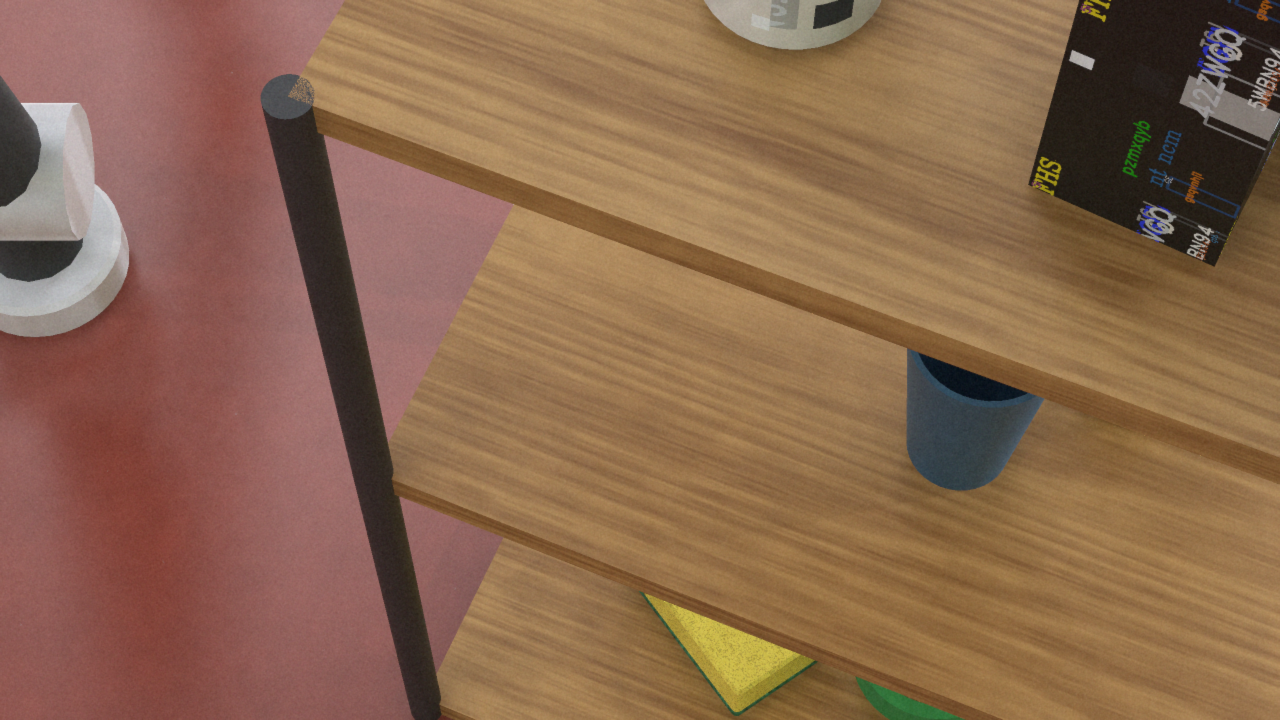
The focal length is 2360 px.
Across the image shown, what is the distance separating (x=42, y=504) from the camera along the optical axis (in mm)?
1449

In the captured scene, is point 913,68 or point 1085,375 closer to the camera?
point 1085,375

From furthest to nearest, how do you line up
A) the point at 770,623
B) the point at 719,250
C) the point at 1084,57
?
the point at 770,623 > the point at 719,250 > the point at 1084,57

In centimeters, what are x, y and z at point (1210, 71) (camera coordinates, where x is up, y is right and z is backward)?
(8.7, 17.3, -71.5)

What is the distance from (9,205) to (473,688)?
394 millimetres

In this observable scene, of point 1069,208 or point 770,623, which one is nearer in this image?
point 1069,208

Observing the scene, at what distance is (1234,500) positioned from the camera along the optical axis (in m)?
1.09

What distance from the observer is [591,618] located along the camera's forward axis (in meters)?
1.40

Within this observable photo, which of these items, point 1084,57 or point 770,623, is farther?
point 770,623

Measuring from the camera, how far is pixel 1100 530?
108.8 cm

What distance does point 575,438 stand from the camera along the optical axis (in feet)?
3.64

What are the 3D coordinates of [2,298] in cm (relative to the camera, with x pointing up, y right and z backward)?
(3.8, -39.8, -147.7)

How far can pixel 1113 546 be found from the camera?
3.558 feet

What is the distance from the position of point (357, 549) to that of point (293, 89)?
643 millimetres

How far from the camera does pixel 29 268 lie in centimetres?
146.9

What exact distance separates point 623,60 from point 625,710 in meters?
0.62

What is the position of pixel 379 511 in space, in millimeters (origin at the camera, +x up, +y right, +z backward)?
(-72, -123, -1118)

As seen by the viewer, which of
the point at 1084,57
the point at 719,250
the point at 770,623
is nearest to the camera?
the point at 1084,57

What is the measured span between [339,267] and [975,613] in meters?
0.34

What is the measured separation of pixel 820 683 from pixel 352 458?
413 mm

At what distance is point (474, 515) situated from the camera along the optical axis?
1096 millimetres

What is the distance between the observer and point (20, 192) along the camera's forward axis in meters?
1.39

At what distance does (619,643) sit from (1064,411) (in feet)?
1.23
